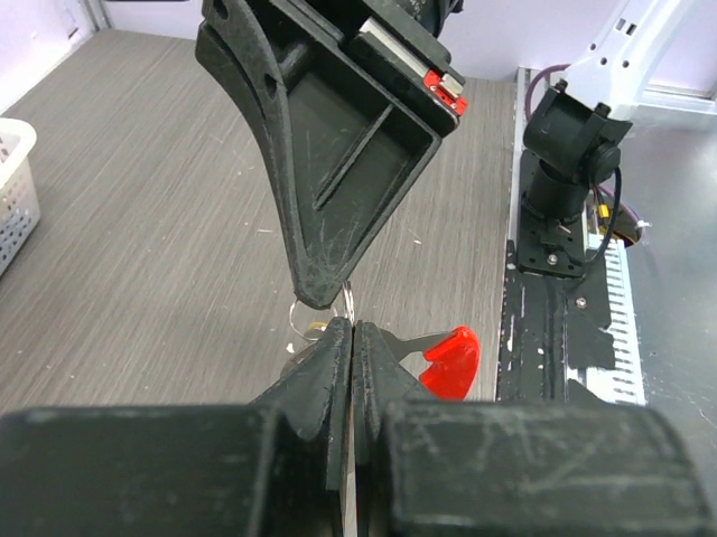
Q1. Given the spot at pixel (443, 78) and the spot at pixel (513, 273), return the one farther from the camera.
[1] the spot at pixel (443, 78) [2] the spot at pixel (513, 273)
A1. [2]

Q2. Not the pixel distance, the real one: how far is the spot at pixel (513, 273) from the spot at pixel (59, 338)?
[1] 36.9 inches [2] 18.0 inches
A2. [2]

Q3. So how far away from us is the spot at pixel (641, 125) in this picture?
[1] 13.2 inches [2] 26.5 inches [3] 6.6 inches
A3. [2]

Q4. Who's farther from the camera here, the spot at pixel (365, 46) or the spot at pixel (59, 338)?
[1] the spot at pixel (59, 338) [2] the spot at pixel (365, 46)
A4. [1]

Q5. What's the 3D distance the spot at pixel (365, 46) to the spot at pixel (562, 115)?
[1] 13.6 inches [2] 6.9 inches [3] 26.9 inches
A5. [1]

